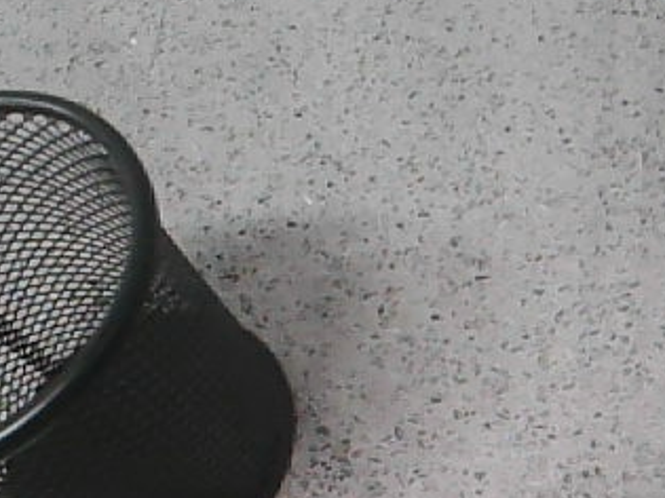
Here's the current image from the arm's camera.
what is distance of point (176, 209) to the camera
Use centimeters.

Approximately 33.5 cm.

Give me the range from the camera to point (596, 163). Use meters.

Approximately 0.299 m.

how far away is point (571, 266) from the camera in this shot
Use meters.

Approximately 0.283 m.

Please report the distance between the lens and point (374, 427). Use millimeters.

Approximately 274 mm.

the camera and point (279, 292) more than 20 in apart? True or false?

False.

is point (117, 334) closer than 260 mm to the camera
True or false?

True.

